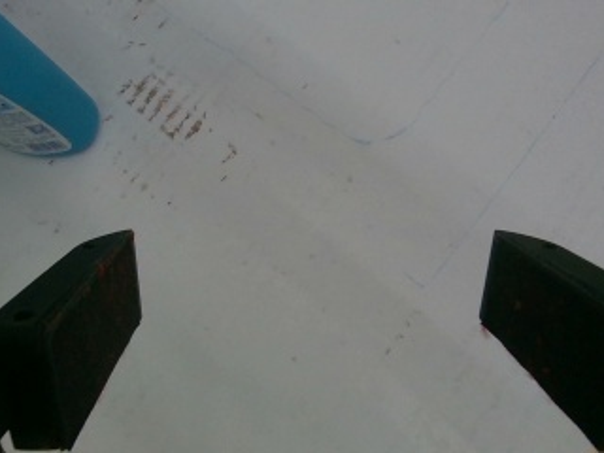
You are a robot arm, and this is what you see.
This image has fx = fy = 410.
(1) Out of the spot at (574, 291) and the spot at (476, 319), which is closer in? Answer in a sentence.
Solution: Between the spot at (574, 291) and the spot at (476, 319), the one more in the foreground is the spot at (574, 291).
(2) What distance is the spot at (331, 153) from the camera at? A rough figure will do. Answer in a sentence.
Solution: The camera sees the spot at (331, 153) at a depth of 28 cm.
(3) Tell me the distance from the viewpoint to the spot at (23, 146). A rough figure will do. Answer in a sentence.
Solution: The estimated depth of the spot at (23, 146) from the camera is 26 cm.
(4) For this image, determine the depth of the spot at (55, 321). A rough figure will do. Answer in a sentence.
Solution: The z-distance from the camera to the spot at (55, 321) is 6 cm.
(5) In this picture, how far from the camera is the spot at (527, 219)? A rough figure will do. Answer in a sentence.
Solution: Judging by eye, the spot at (527, 219) is 27 cm from the camera.
